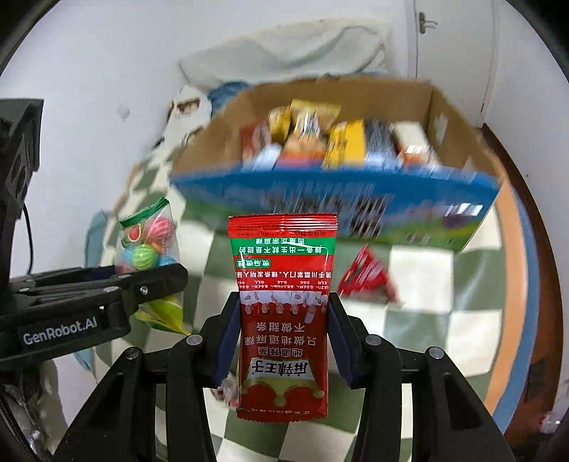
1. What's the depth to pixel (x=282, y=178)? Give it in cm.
18.4
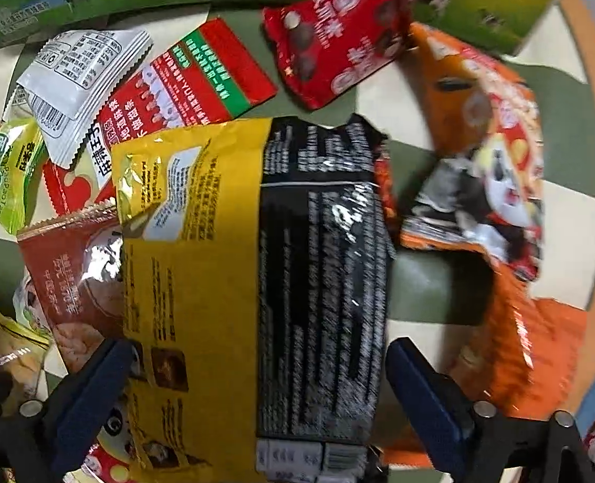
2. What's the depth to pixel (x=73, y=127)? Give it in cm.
15.2
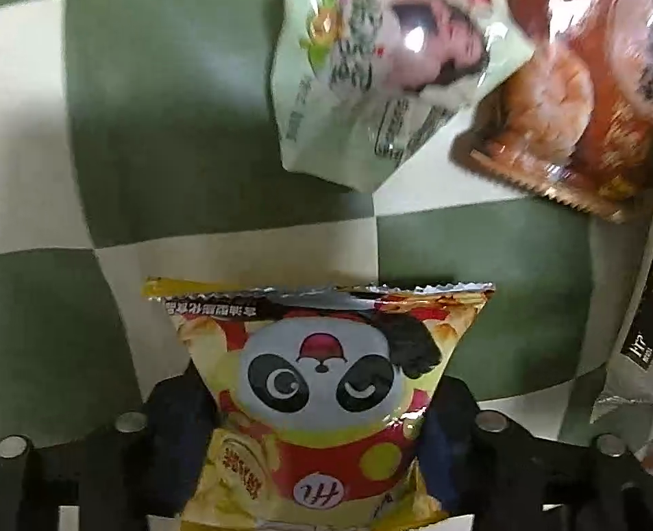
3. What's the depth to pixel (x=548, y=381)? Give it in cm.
15.1
